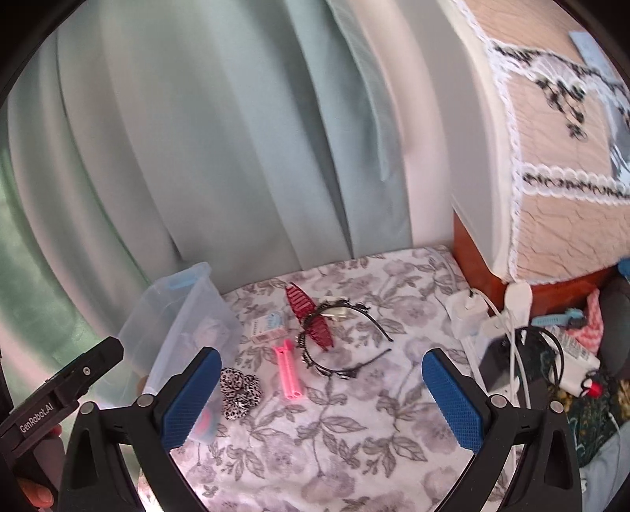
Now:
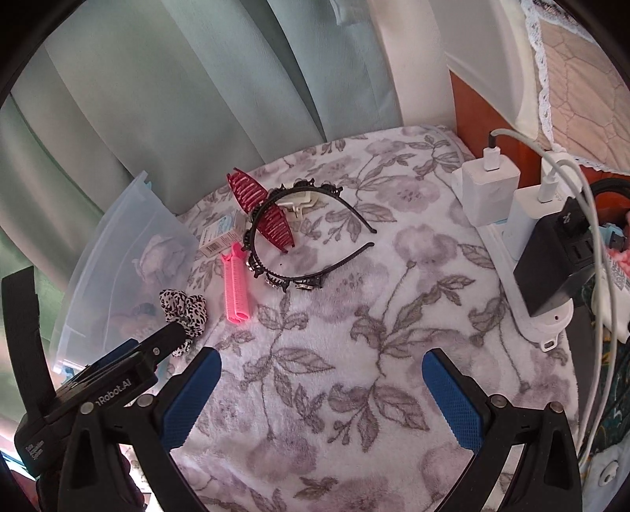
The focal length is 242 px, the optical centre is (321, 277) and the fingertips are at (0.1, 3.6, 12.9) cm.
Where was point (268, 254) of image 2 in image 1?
[313, 350]
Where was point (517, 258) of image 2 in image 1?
[481, 359]
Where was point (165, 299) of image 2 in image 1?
[227, 375]
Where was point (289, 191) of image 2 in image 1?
[331, 306]
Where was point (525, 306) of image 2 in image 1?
[484, 386]
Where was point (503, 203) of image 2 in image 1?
[476, 325]
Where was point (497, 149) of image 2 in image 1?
[474, 296]
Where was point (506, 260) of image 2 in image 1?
[475, 359]
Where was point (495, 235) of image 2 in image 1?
[470, 344]
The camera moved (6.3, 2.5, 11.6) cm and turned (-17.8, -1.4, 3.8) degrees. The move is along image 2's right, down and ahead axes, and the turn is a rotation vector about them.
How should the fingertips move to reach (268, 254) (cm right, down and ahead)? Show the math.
Match in image 1: (313, 350)
Lens distortion: small
Without the rotation = (313, 350) rotated by (17.8, 1.4, -3.8) degrees = (321, 273)
Disparity in x = 321 - 268 = 53 px
Pixels from centre = 321 - 321 = 0 px
Depth = (focal length × move right - pixels from centre × move ahead) / disparity = (242 × 6.3 - 0 × 11.6) / 53 = (1524.6 - 0) / 53 = 1524.6 / 53 = 28.8 cm
Right of the camera = (x - centre x) × depth / focal length = (268 - 321) × 28.8 / 242 = -6.3 cm
Down from the camera = (y - centre y) × depth / focal length = (254 - 277) × 28.8 / 242 = -2.7 cm
Offset = (right, down, depth) - fingertips = (-6.3, -2.7, 28.8) - (0.1, 3.6, 12.9) = (-6.4, -6.3, 15.9) cm
Between the fingers? no
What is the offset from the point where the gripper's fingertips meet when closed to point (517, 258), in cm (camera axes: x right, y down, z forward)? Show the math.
Match in image 1: (481, 359)
Lens distortion: too large to triangulate
Depth ≈ 13.5 cm
Right of the camera ≈ 14.6 cm
Down from the camera ≈ -1.4 cm
Offset = (right, down, depth) - fingertips = (14.6, -1.4, 13.5) - (0.1, 3.6, 12.9) = (14.5, -5.0, 0.6) cm
Between the fingers? no
